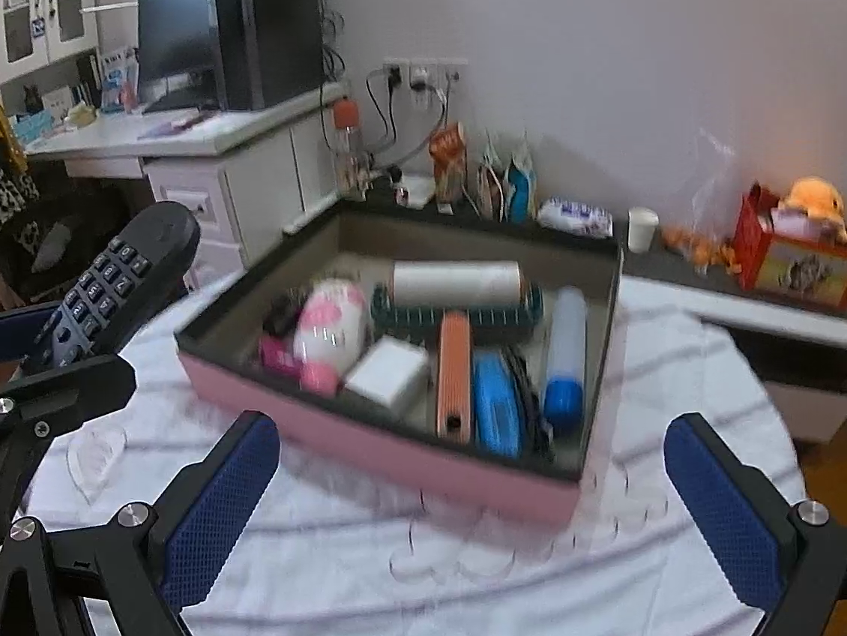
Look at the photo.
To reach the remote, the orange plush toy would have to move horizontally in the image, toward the left.
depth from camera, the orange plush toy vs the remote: farther
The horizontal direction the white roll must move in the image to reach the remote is left.
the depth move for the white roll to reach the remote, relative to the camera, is closer
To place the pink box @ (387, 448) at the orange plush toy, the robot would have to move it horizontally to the right in the image.
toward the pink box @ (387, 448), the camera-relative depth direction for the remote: farther
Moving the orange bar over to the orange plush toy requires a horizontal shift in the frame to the right.
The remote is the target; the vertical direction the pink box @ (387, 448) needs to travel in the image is up.
